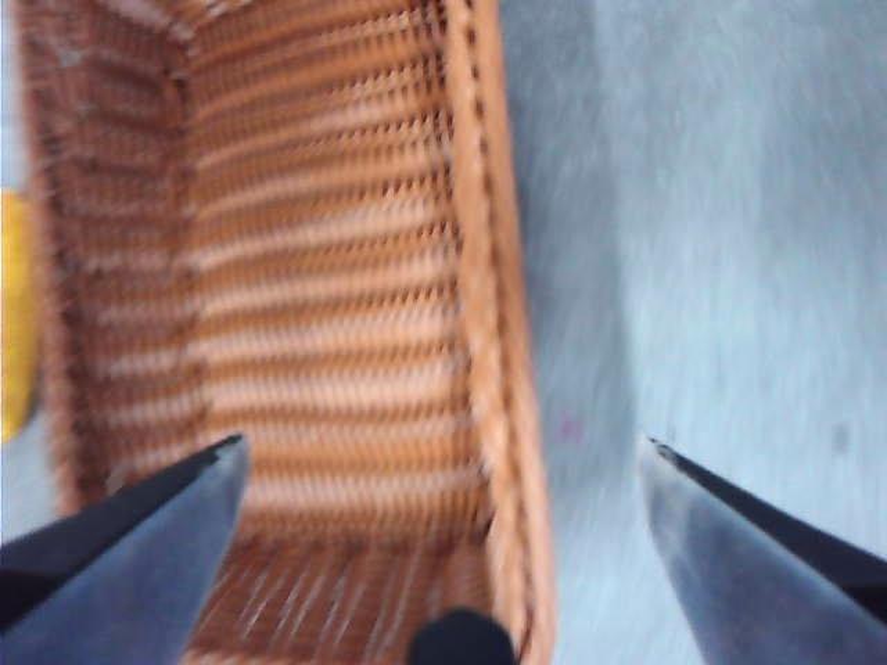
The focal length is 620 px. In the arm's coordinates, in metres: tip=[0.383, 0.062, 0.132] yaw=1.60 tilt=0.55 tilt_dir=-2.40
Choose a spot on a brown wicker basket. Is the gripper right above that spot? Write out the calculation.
Brown wicker basket: pixel (275, 187)
Where the gripper would land: (522, 424)
Offset right in the image ≈ -0.118 m
Offset up in the image ≈ 0.089 m
Image right, in the arm's axes = (cos(yaw), sin(yaw)) = (cos(1.60), sin(1.60)) = (-0.029, 1.000)
Image up, in the arm's axes = (-sin(yaw), cos(yaw)) = (-1.000, -0.029)
Move = offset right * image right + offset up * image up = -0.118 * (-0.029, 1.000) + 0.089 * (-1.000, -0.029) = (-0.086, -0.121) m
Goal = tip + move = (0.383, 0.062) + (-0.086, -0.121) = (0.297, -0.059) m
Distance to move = sqrt((-0.086)^2 + (-0.121)^2) = 0.148 m
Lined up (within 0.02 m)? 0.148 >= 0.02, so no
